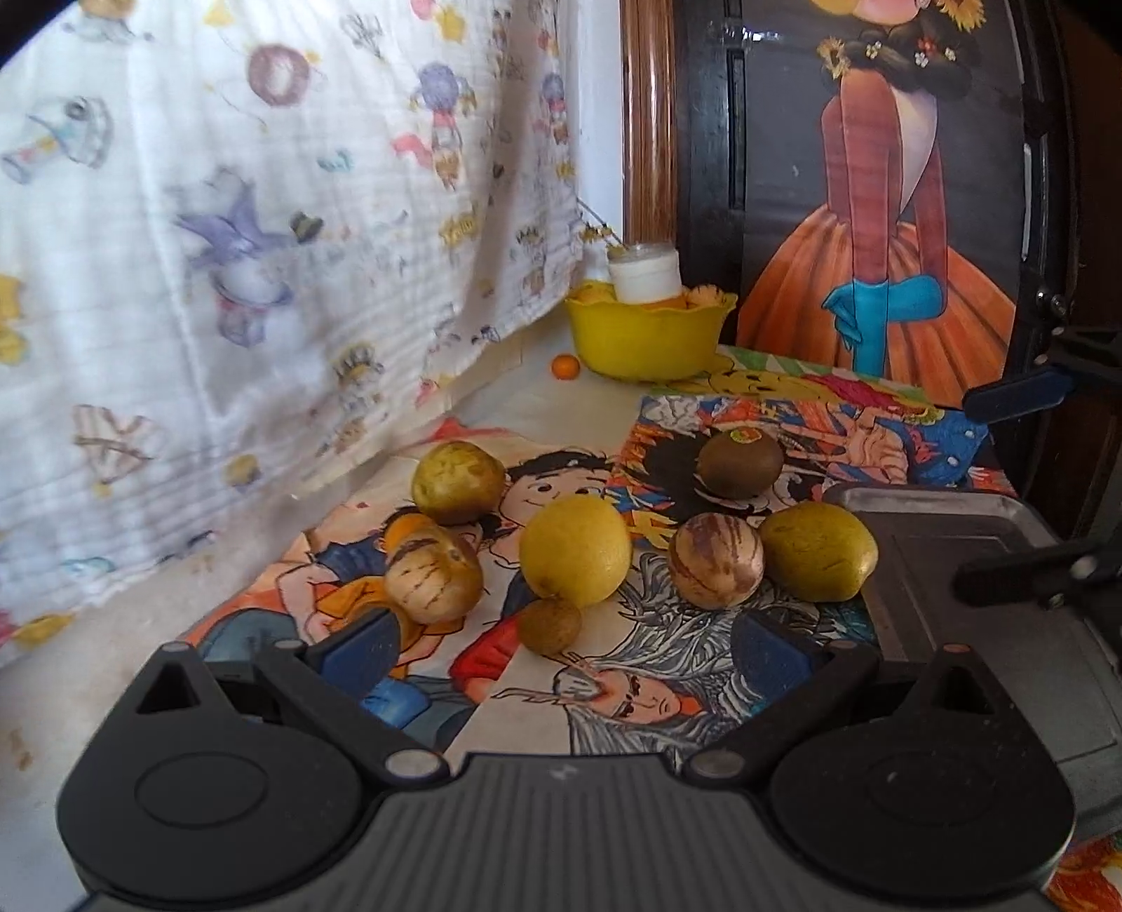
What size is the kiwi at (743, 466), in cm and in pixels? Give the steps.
Real size ≈ 5.1 cm
Opposite edges: (721, 433), (760, 492)
Size in the image = √((760 − 721)² + (492 − 433)²) = 71 px
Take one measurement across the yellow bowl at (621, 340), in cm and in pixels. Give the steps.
Real size ≈ 17.1 cm
Opposite edges: (571, 328), (718, 340)
Size in the image = √((718 − 571)² + (340 − 328)²) = 147 px
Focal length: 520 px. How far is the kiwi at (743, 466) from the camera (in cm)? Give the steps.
Distance from the camera = focal length × real size / size in the image = 520 × 5.1 / 71 = 37.4 cm
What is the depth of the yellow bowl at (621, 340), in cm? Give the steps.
Distance from the camera = focal length × real size / size in the image = 520 × 17.1 / 147 = 60.5 cm
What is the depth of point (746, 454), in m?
0.34
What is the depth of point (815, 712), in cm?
6.9
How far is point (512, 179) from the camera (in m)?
0.43
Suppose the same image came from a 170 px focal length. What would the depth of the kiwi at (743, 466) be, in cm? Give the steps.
Distance from the camera = focal length × real size / size in the image = 170 × 5.1 / 71 = 12.2 cm
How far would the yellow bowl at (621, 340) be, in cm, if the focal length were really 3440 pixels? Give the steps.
Distance from the camera = focal length × real size / size in the image = 3440 × 17.1 / 147 = 400.2 cm
